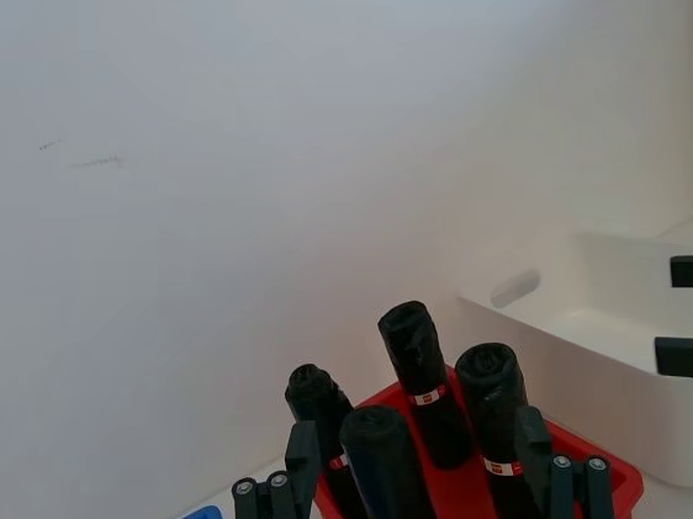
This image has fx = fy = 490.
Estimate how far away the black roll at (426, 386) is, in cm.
42.3
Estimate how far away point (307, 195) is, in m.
0.500
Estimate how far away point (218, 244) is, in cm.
46.7
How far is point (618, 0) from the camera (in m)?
0.653
